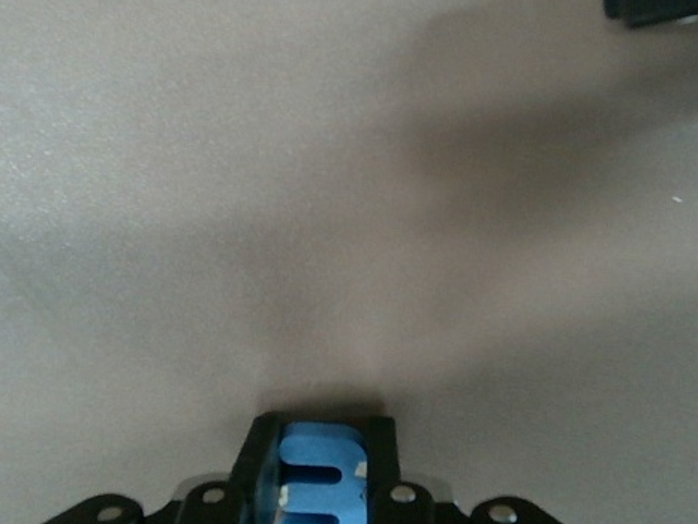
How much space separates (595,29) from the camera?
140mm

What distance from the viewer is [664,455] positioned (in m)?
0.160

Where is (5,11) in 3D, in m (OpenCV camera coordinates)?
(-0.082, -0.060, 0.137)

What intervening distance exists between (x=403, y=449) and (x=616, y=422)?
0.059 metres

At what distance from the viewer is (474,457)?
6.25 inches

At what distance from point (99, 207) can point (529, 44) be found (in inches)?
4.49

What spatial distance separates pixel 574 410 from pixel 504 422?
20mm

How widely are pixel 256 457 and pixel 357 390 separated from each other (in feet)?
0.105

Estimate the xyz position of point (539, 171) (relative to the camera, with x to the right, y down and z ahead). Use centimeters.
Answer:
(4.8, -2.3, 14.5)

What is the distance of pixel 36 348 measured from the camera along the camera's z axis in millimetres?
152

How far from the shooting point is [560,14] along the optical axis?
0.139 m

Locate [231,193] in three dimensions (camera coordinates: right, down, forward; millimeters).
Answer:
(-29, -17, 146)

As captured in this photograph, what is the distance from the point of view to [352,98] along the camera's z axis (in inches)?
5.58

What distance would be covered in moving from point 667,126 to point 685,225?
2.6cm

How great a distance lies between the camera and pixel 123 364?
0.153 metres

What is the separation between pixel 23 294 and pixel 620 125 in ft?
0.518

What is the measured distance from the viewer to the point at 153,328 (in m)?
0.151

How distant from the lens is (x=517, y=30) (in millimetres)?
139
